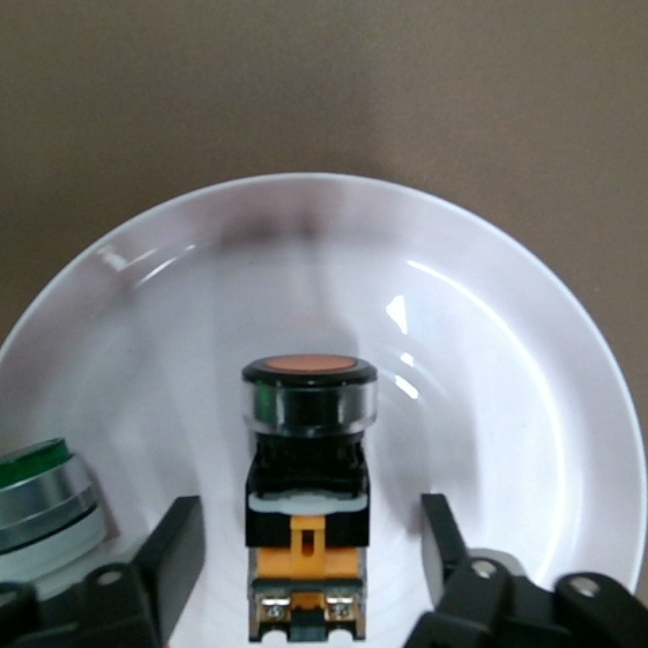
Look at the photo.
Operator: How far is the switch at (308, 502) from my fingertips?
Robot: That's about 1.9 inches.
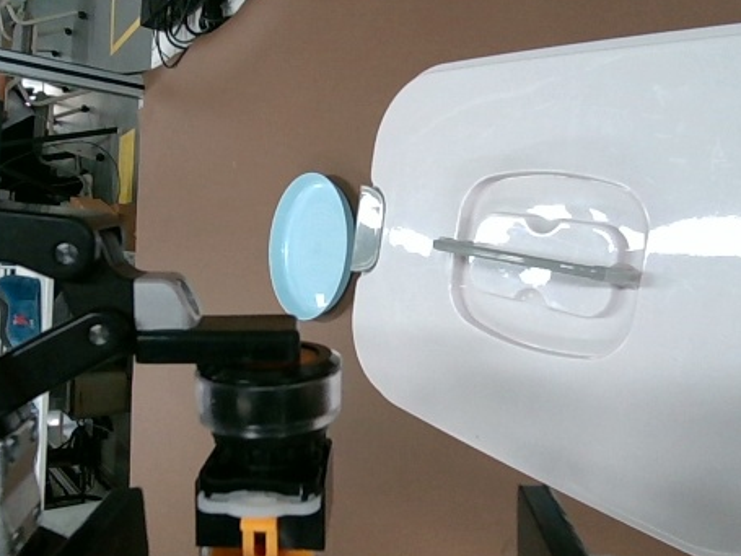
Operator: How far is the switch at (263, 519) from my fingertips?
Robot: That's about 1.9 inches.
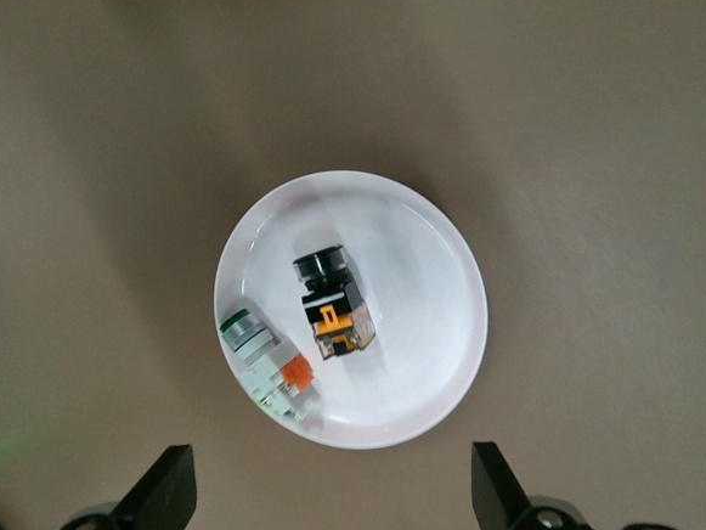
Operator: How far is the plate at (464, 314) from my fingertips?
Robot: That's about 6.1 inches.
